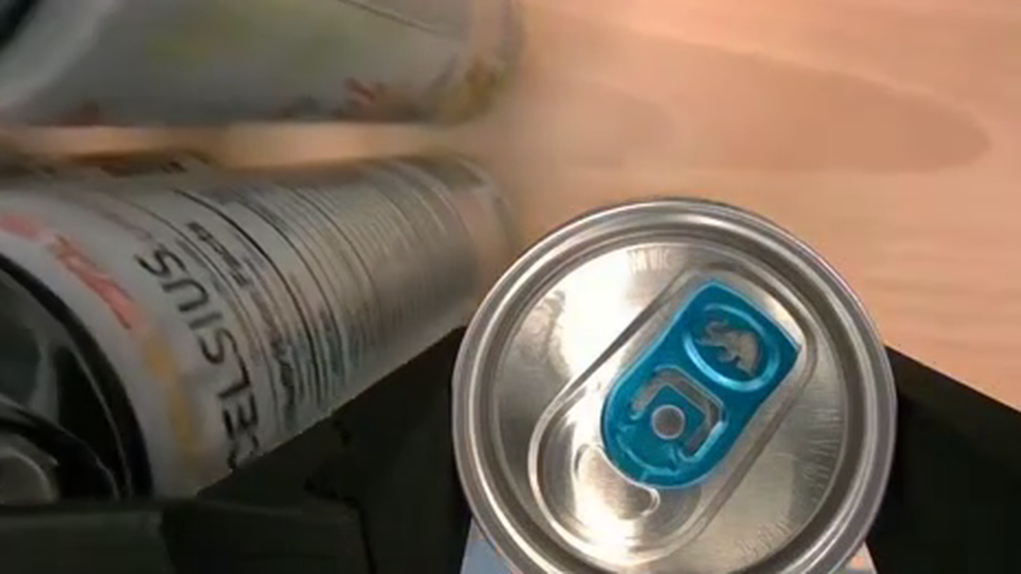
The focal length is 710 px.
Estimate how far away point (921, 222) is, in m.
0.216
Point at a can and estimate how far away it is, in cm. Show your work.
Location: (673, 399)
Opposite edges: (454, 409), (894, 415)
Apparent size = sqrt((894 - 454)^2 + (415 - 409)^2) = 440 px
Physical size ≈ 5.2 cm
Distance = focal length * physical size / apparent size = 710 * 5.2 / 440 = 8.4 cm
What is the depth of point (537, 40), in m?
0.224
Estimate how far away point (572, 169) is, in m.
0.231
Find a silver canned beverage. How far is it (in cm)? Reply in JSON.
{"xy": [132, 327], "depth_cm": 7.5}
